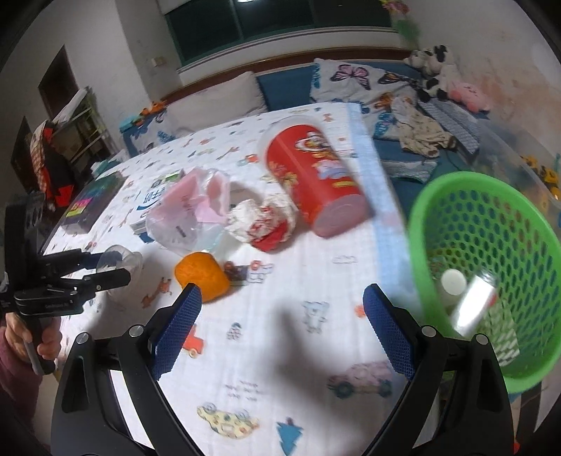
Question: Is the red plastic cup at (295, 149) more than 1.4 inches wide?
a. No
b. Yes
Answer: b

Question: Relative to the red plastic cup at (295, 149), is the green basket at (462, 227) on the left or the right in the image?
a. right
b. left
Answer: a

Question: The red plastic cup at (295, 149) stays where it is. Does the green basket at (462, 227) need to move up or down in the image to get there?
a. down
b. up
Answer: b

